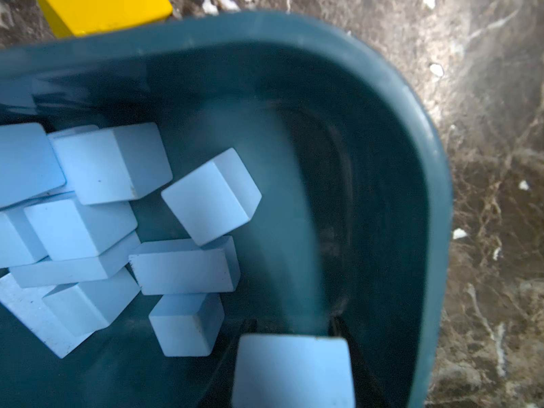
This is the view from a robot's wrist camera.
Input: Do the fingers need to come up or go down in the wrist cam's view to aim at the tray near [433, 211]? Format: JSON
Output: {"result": "up"}
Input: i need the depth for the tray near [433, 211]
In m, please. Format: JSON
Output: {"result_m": 0.057}
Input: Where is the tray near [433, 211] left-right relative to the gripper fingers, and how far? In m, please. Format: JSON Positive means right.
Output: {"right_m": 0.037}
